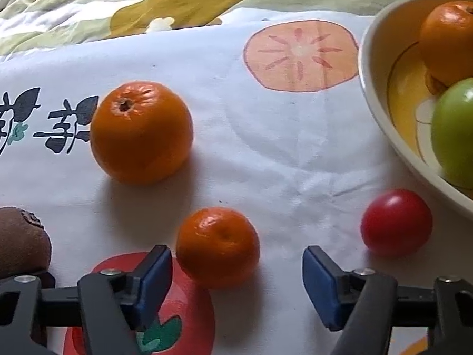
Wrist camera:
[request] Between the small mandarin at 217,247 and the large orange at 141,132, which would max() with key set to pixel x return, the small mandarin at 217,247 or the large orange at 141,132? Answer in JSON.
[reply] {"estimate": "the small mandarin"}
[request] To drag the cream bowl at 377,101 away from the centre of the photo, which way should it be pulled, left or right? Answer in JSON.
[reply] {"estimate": "right"}
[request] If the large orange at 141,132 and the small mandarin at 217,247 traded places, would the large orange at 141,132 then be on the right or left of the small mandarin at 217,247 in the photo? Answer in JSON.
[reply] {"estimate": "right"}
